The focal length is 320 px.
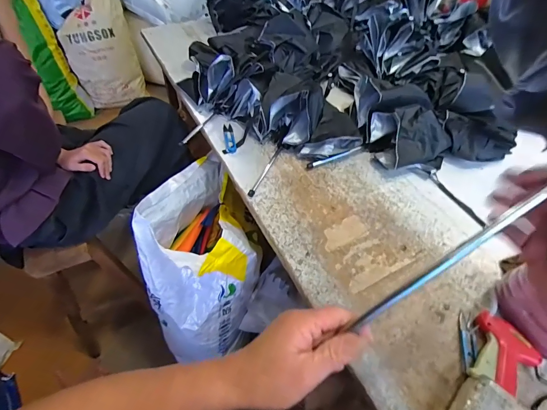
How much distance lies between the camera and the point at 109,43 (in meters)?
2.062

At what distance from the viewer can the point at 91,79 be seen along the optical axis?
83.95 inches

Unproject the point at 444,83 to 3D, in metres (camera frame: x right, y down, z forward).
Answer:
(0.499, -0.354, 0.937)

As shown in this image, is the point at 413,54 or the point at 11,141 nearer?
the point at 11,141

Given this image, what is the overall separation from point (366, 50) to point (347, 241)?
67.2 centimetres

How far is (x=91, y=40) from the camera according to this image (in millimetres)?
2029

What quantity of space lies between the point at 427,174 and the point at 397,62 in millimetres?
427

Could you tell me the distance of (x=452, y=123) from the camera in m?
0.777

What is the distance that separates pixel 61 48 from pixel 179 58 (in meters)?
1.497

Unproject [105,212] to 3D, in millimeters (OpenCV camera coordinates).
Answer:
(-436, 19, 830)

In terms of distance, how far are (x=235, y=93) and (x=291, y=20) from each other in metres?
0.372

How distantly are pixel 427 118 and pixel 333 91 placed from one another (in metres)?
0.329

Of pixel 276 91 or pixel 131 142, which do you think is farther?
pixel 131 142

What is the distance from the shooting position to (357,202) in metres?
0.730

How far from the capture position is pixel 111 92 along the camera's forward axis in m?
2.247

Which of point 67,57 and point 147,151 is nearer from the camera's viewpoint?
point 147,151

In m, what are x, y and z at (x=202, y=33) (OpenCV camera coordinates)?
(-0.280, -0.677, 1.265)

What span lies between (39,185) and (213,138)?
0.409 meters

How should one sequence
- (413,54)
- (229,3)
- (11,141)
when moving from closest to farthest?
1. (11,141)
2. (413,54)
3. (229,3)

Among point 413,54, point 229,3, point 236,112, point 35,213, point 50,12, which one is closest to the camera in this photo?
point 35,213

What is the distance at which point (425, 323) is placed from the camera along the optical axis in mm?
565

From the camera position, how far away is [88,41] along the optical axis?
201.6cm

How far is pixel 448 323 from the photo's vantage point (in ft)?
1.863
